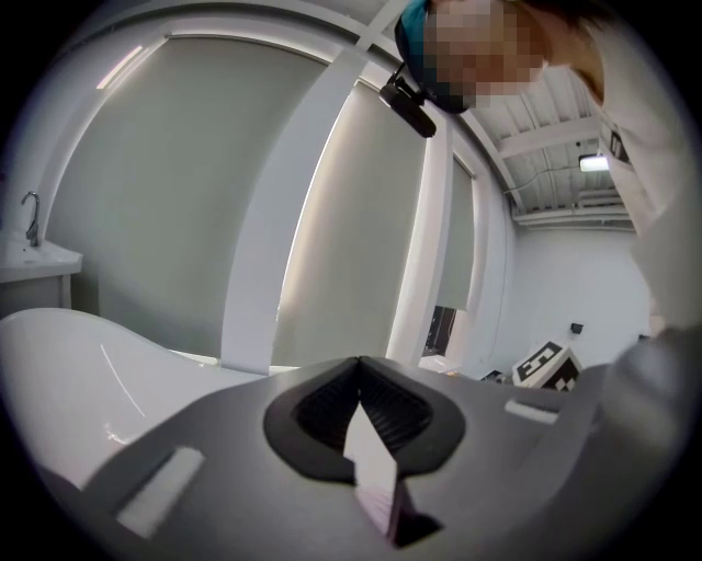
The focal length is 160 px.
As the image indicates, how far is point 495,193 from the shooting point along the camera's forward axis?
1521 mm

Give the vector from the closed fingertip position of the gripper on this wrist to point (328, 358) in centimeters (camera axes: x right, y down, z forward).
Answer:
(-17.0, 42.6, 79.7)

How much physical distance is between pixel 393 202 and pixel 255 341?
42.78 inches

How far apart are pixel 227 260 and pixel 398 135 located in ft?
4.568

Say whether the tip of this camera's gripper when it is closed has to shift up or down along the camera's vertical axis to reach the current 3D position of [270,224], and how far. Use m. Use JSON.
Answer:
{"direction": "up", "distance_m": 0.257}

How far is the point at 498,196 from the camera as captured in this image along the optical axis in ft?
5.217

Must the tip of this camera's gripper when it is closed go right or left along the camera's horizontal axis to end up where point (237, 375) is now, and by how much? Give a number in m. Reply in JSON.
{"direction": "left", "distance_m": 0.465}

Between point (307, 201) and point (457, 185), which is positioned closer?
point (307, 201)

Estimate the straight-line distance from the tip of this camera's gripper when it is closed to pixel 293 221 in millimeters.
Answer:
628

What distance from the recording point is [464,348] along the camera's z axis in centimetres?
138.8

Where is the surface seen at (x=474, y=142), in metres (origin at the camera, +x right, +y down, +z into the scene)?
(1.284, -1.467, 1.263)

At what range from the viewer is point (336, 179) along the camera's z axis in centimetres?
82.7

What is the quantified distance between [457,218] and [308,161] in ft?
4.621

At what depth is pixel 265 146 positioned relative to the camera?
2.066ft

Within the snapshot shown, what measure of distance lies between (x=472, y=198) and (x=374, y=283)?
159.5 cm

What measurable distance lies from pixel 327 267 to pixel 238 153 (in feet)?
2.394

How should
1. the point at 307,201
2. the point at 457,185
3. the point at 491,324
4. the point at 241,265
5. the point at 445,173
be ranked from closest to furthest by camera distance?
1. the point at 241,265
2. the point at 307,201
3. the point at 445,173
4. the point at 457,185
5. the point at 491,324

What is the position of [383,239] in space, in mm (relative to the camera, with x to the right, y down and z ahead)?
(169, -237, 1007)

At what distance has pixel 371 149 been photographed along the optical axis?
0.909 metres

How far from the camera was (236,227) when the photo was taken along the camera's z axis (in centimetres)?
62.6

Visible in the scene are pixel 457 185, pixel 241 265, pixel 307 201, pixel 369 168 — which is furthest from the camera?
pixel 457 185

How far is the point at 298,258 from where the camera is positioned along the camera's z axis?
2.560ft

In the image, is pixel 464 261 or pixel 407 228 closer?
pixel 407 228

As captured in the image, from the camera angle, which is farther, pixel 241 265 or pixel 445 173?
pixel 445 173

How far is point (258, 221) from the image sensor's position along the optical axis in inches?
21.66

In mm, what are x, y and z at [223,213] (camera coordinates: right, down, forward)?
(-587, -285, 589)

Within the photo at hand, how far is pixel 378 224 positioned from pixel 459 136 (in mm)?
1312
